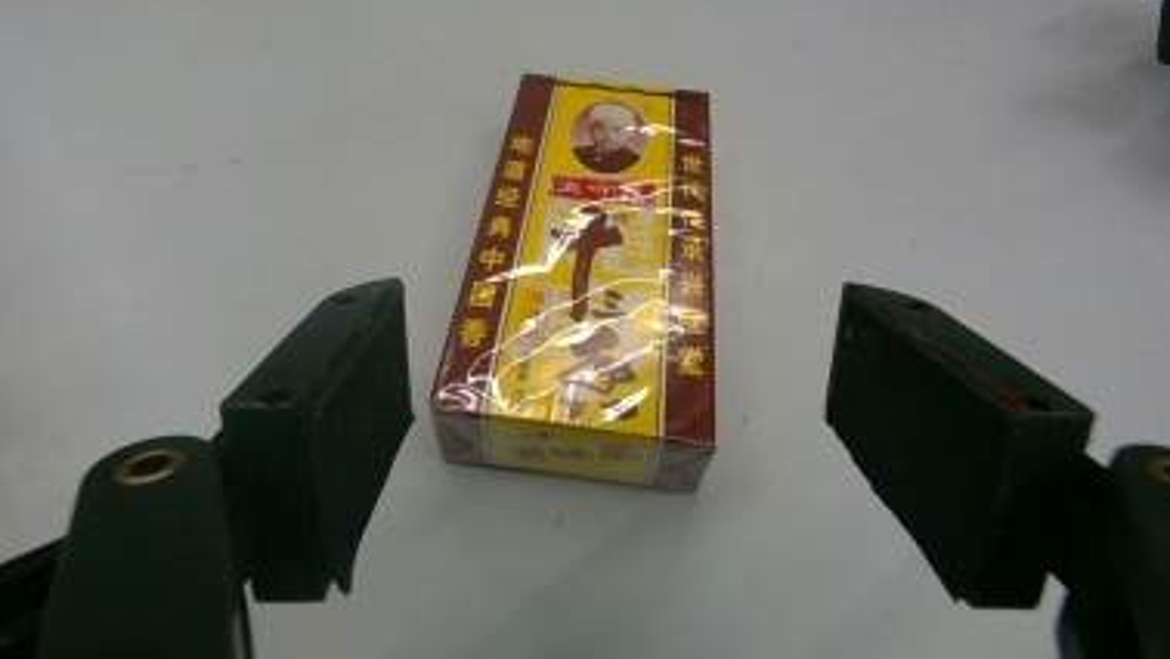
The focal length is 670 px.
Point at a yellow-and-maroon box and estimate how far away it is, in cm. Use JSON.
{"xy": [574, 385], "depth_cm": 14.0}
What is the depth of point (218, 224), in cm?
19.8
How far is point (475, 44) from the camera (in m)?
0.26
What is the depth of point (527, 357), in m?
0.14
